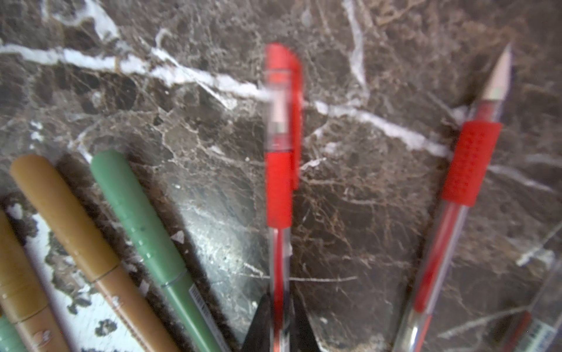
Question: ok so the spot at pixel (49, 287) and the spot at pixel (399, 133), which one is further away from the camera in this shot
Answer: The spot at pixel (49, 287).

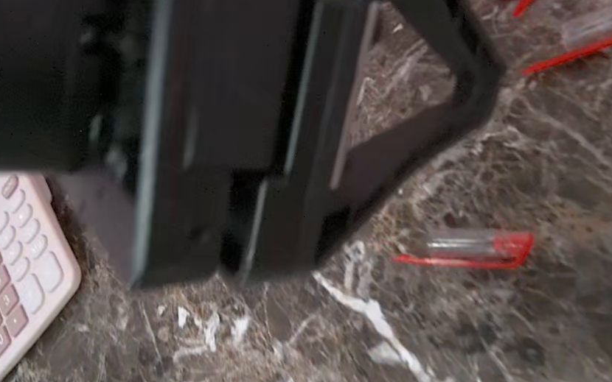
Question: ok so the spot at pixel (592, 317) and the spot at pixel (212, 177), which one is further away from the camera in this shot
Answer: The spot at pixel (592, 317).

